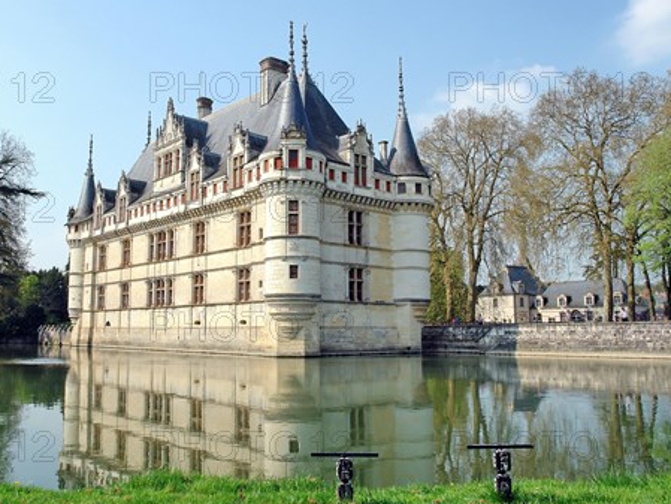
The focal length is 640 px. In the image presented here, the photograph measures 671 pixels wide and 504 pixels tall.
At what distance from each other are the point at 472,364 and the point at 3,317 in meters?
33.7

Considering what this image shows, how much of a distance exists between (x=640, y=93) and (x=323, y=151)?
573 inches

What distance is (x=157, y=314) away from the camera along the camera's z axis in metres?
33.3

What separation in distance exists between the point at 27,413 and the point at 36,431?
1.95 metres

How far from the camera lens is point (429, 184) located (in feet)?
101

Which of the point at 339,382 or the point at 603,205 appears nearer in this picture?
the point at 339,382

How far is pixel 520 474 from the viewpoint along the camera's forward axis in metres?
6.89

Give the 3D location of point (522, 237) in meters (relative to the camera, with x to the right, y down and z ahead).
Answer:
(8.91, -0.73, 31.42)

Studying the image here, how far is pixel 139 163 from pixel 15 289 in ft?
45.3

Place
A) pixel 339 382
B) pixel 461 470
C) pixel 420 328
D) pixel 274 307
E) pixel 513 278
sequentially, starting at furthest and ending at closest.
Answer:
pixel 513 278, pixel 420 328, pixel 274 307, pixel 339 382, pixel 461 470

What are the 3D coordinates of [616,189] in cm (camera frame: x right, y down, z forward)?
(1280, -288, 3022)

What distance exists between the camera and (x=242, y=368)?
2054 cm

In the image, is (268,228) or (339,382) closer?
(339,382)

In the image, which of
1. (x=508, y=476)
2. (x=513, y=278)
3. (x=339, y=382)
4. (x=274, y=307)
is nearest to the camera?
(x=508, y=476)

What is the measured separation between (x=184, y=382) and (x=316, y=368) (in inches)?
205

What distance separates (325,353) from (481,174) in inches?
553

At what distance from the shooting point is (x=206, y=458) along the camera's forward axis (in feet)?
25.1

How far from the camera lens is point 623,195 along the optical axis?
29.8 metres

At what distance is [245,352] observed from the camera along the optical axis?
27.4m

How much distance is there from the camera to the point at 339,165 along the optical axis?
91.4 ft

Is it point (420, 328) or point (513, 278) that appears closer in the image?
point (420, 328)

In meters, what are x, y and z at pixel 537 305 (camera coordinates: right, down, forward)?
(20.66, 5.51, 67.71)

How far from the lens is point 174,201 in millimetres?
32599
